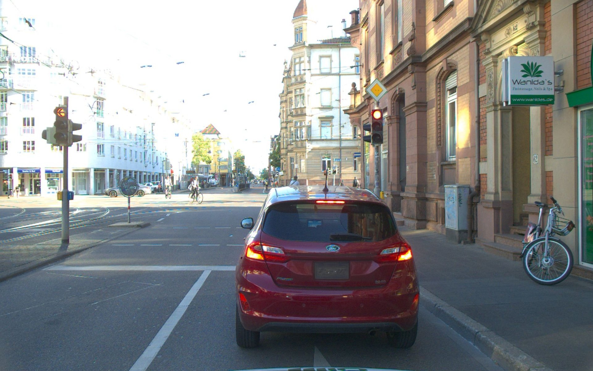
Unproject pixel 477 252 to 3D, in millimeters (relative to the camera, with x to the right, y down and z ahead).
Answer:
(3471, 1307, 9835)

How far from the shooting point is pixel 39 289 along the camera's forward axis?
6975mm

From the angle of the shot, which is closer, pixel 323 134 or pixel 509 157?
pixel 509 157

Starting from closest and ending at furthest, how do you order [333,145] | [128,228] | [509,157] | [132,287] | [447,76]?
[132,287]
[509,157]
[447,76]
[128,228]
[333,145]

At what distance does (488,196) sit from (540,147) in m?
2.09

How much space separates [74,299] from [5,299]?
0.84 meters

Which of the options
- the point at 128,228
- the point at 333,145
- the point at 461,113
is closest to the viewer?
the point at 461,113

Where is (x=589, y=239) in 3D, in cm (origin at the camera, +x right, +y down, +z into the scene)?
(433, 82, 748)

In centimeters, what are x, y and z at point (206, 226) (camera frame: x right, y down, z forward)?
(-322, 141, 1684)

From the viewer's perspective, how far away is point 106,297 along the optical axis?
6.58 metres

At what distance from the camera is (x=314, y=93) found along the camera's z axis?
62822 mm

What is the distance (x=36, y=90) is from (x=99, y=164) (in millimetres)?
11539

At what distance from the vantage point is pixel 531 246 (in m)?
7.26

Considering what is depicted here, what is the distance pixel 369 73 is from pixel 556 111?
13276mm

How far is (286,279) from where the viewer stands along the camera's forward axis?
4157 millimetres

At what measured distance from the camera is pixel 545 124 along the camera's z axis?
8.50 meters

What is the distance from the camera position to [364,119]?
930 inches

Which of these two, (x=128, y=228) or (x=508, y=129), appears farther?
(x=128, y=228)

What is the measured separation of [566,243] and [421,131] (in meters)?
7.97

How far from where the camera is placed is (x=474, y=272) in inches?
310

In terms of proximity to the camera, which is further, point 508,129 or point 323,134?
point 323,134

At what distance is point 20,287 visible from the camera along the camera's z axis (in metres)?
7.19

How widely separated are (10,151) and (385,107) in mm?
57461
